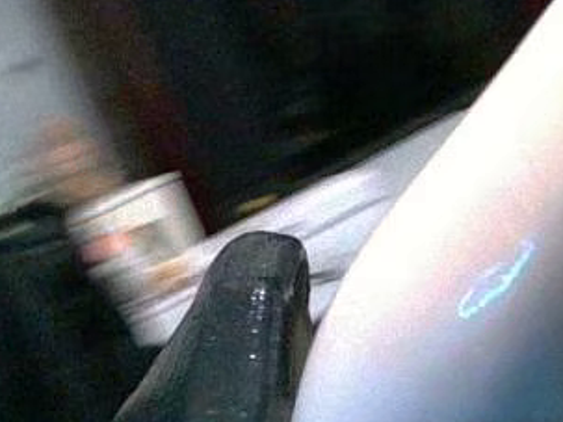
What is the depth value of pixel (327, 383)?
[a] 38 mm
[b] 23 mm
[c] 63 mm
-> c
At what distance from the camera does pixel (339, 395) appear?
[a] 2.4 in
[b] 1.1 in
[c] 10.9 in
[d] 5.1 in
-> a
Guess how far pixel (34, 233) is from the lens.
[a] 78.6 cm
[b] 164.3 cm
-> a
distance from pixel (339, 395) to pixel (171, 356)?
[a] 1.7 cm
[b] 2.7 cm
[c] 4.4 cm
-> a
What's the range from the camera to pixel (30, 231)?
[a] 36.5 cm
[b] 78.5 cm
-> b
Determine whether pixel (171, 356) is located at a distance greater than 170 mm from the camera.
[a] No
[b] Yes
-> a
